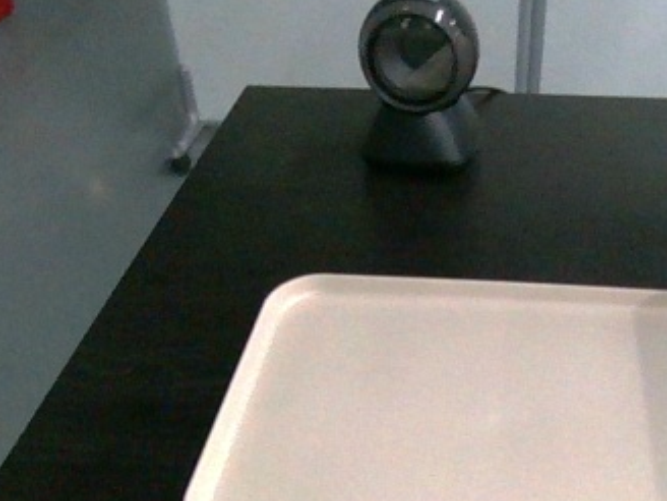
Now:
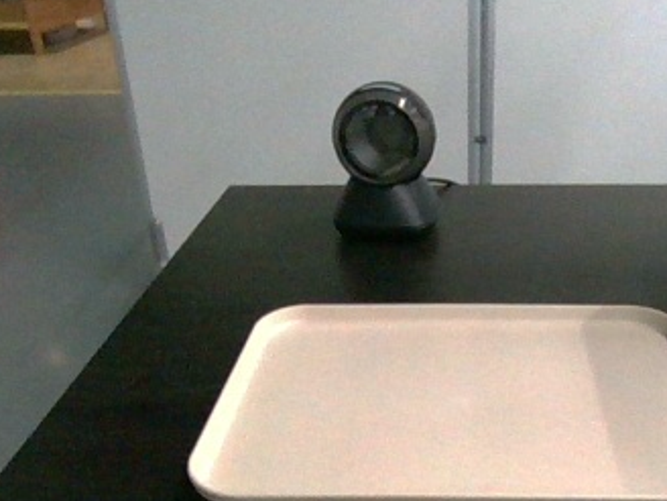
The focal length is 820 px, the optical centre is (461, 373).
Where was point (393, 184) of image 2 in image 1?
[428, 111]
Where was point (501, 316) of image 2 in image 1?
[543, 297]
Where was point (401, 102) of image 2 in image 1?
[438, 15]
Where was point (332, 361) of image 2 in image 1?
[350, 351]
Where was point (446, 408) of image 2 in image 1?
[474, 427]
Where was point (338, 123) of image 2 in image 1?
[366, 36]
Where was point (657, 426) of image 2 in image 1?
out of view
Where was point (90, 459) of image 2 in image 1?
[81, 478]
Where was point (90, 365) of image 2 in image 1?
[85, 342]
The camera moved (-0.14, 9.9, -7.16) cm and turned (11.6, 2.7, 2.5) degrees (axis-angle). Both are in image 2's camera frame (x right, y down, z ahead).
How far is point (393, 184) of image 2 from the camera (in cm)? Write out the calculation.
Match in image 1: (428, 111)
Lens distortion: small
Corrected for the turn = (428, 111) rotated by (-11.6, -2.7, -2.5) degrees = (384, 287)
Shift in y = 287 - 184 = 103 px
Pixels from centre = 287 - 373 = -86 px
Depth = (focal length · move down - pixels from centre · move ahead) / shift = (820 · 9.9 - (-86) · (-7.16)) / 103 = (8118 - 615.76) / 103 = 7502.24 / 103 = 72.8 cm
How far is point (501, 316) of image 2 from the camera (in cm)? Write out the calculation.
Match in image 1: (543, 297)
Lens distortion: small
Corrected for the turn = (543, 297) rotated by (-11.6, -2.7, -2.5) degrees = (504, 461)
Shift in y = 461 - 316 = 145 px
Pixels from centre = 461 - 373 = 88 px
Depth = (focal length · move down - pixels from centre · move ahead) / shift = (820 · 9.9 - 88 · (-7.16)) / 145 = (8118 - (-630.08)) / 145 = 8748.08 / 145 = 60.3 cm
